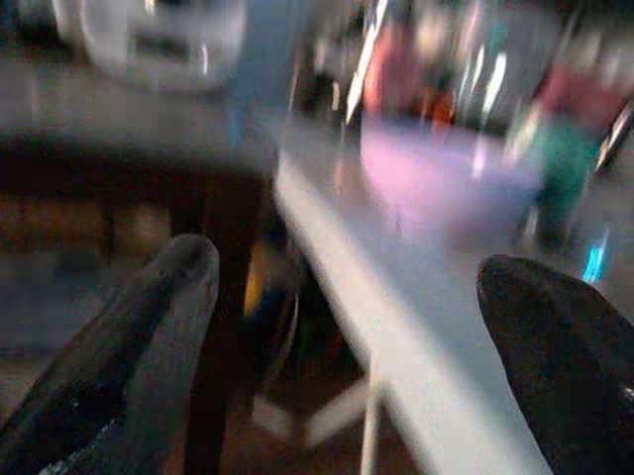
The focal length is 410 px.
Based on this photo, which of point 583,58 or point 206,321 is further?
point 583,58

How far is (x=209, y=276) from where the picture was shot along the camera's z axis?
93 millimetres

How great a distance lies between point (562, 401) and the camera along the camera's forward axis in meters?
0.069

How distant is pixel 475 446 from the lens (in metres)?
0.144

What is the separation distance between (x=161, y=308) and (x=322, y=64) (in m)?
0.848

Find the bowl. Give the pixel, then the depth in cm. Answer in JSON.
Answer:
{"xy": [436, 178], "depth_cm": 26.4}

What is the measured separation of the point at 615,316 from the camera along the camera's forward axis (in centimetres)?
6.9

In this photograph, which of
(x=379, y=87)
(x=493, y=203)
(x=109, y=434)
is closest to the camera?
(x=109, y=434)

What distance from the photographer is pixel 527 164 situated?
32.7 cm

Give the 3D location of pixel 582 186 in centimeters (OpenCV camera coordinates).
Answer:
(23.4, -4.5, 35.1)

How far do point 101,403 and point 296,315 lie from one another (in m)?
0.890

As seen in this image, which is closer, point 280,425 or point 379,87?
point 379,87

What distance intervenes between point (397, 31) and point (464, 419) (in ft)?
2.331

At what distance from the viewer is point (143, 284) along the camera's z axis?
0.238 feet

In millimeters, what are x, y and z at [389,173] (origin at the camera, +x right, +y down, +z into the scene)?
(52, -46, 289)

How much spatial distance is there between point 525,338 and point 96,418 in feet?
0.254

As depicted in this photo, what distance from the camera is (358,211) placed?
318 millimetres

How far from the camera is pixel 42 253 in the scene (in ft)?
2.969
